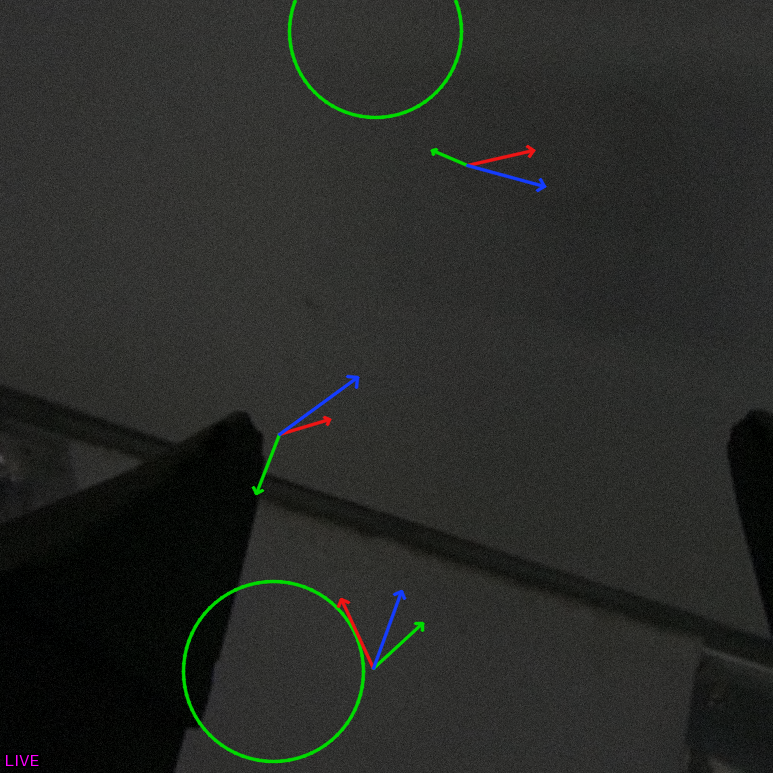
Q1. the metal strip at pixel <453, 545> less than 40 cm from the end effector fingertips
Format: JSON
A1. {"answer": true}

